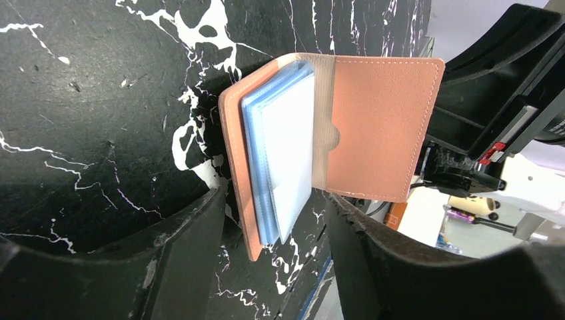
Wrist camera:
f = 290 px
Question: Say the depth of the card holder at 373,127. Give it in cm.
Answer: 17.9

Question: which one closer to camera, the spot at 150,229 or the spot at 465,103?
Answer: spot at 150,229

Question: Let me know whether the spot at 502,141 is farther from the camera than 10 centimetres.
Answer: Yes

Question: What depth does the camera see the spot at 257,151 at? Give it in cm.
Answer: 13.5

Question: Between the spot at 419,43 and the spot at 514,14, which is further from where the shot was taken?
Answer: spot at 419,43

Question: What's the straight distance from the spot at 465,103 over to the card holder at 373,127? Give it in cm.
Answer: 9.0

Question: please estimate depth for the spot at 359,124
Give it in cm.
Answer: 18.0

